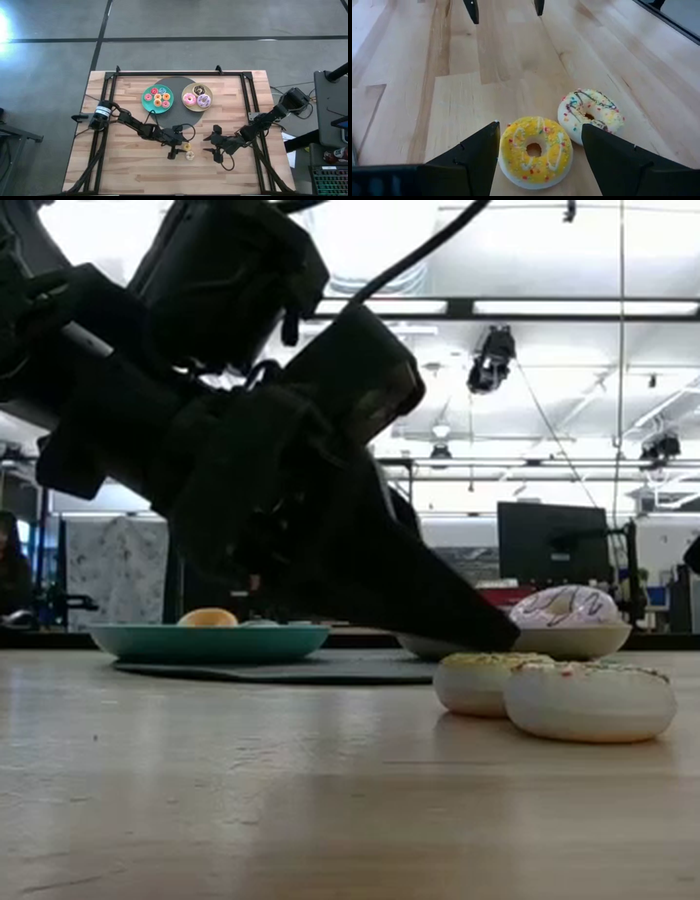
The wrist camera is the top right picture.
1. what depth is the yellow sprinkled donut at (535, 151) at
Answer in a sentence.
Looking through the camera, the yellow sprinkled donut at (535, 151) is about 12 centimeters away.
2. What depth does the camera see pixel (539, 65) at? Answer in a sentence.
The camera is separated from pixel (539, 65) by 19 centimeters.
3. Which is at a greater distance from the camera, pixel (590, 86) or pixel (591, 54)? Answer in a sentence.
Comparing how far pixel (590, 86) and pixel (591, 54) are from the camera, the farther is pixel (591, 54).
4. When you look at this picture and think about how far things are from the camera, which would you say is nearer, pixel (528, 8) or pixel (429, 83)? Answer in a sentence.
Of pixel (528, 8) and pixel (429, 83), the one in front from the camera's view is pixel (429, 83).
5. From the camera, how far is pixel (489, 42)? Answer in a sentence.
From the viewpoint of this photo, pixel (489, 42) is 22 centimeters away.
